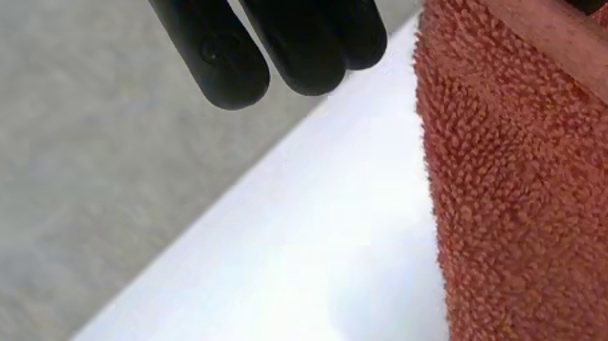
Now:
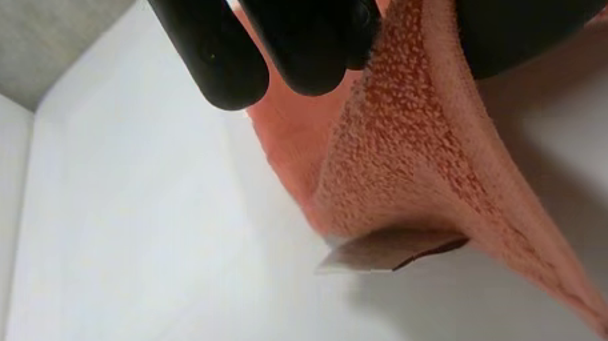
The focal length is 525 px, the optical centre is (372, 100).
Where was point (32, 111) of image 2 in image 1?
out of view
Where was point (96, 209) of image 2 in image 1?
out of view
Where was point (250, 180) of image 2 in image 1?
out of view
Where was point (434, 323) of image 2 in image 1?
out of view
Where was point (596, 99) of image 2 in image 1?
out of view
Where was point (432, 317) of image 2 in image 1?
out of view
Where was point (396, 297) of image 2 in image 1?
out of view
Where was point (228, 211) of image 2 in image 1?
out of view
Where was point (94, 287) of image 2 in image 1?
out of view
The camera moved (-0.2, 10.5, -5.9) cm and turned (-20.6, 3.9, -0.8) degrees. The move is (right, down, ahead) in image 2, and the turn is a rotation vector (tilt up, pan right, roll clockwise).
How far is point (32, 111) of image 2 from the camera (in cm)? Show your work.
Match in image 1: out of view, so can't triangulate
Estimated depth: about 69.3 cm
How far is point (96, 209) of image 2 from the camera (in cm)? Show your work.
Match in image 1: out of view, so can't triangulate
Estimated depth: about 40.1 cm
